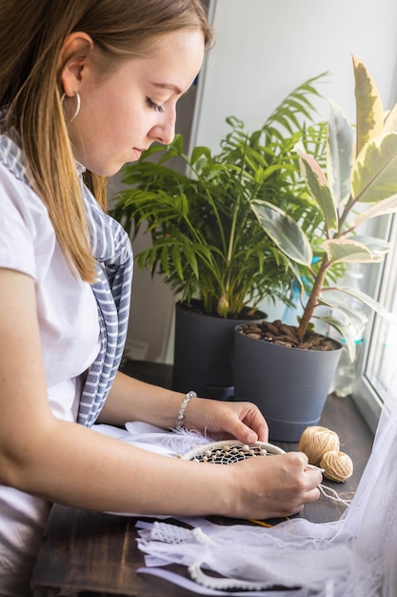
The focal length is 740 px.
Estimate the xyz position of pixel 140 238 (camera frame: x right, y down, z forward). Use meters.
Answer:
(-0.16, -0.16, 2.02)

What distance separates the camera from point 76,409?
1058 mm

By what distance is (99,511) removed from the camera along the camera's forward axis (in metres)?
0.86

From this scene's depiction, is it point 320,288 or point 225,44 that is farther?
point 225,44

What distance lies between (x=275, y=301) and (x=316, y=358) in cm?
45

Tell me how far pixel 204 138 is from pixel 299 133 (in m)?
0.30

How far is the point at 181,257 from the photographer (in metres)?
1.55

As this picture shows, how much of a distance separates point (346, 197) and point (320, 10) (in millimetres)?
606

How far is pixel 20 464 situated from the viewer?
78 cm

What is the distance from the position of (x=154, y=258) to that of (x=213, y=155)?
13.6 inches

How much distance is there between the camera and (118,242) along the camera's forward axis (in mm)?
1058

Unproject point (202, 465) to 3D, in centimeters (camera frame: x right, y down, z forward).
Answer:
(0, 20, 86)

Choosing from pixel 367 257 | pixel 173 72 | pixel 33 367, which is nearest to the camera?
pixel 33 367

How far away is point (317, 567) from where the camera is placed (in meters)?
0.78

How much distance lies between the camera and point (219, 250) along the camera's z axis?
4.91ft

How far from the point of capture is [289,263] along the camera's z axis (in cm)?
136

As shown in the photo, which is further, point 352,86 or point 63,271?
point 352,86

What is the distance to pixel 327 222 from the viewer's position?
132 centimetres

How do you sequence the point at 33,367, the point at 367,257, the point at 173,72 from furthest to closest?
the point at 367,257 > the point at 173,72 > the point at 33,367

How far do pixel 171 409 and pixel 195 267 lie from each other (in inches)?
12.4

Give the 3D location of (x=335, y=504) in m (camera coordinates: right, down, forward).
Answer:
(0.19, 0.29, 1.03)

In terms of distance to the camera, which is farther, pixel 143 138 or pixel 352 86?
pixel 352 86

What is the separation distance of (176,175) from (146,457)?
83 cm
